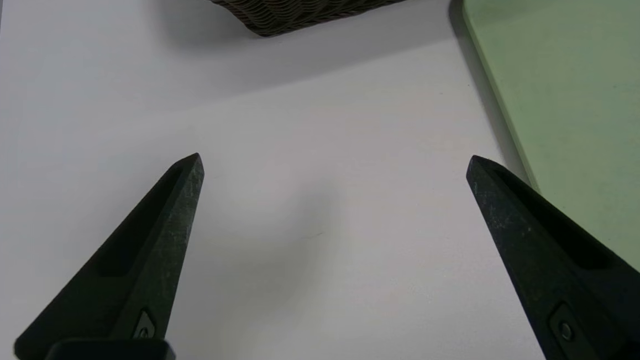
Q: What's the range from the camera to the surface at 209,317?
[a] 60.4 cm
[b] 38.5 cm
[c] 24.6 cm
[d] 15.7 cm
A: c
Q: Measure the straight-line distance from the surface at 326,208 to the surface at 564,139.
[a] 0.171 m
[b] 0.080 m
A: a
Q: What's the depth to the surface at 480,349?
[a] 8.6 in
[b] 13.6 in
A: a
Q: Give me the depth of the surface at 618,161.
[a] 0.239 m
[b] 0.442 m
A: a
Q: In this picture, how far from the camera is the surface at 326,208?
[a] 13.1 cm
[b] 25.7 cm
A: b
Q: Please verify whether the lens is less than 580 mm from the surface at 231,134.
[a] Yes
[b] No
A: a
